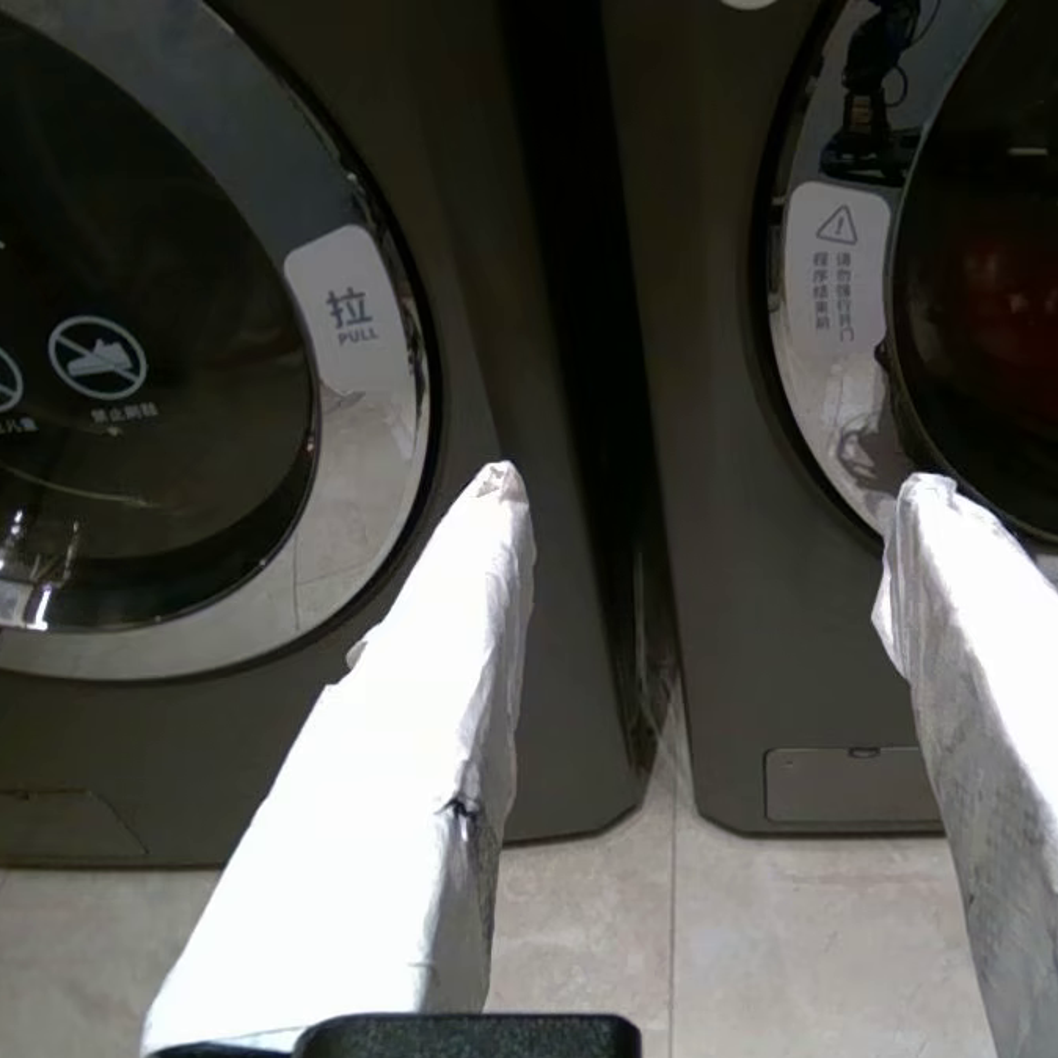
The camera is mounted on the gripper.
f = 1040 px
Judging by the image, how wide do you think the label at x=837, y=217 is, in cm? Around 5.3 centimetres across.
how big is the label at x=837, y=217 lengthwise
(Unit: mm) 96 millimetres.
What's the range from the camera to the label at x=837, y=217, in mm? It's about 543 millimetres away.
